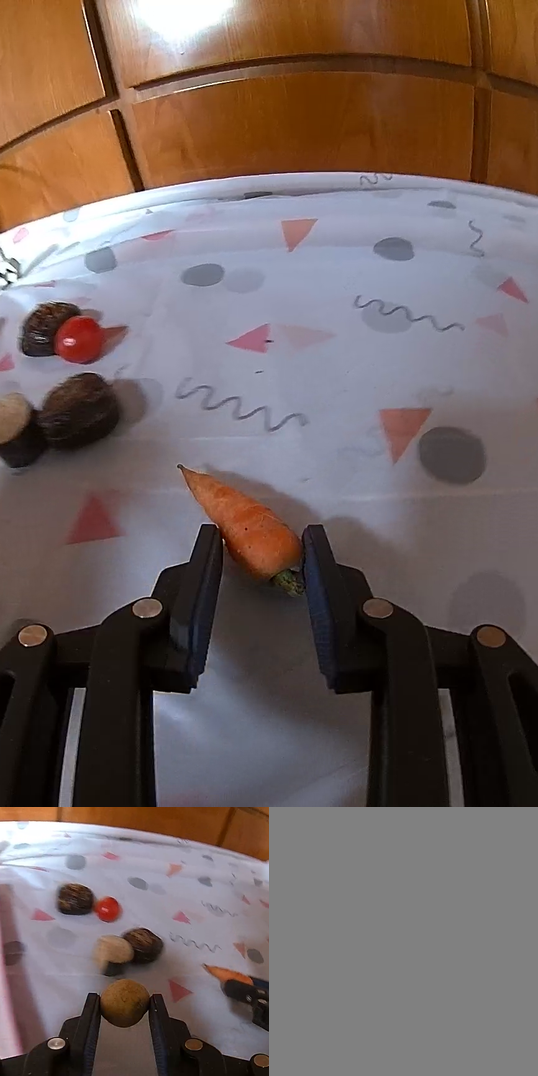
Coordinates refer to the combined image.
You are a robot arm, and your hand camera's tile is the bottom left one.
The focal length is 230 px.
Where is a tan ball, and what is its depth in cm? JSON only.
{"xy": [125, 1003], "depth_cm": 10.8}
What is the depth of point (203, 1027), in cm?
18.7
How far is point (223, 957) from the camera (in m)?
0.26
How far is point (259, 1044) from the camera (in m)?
0.18
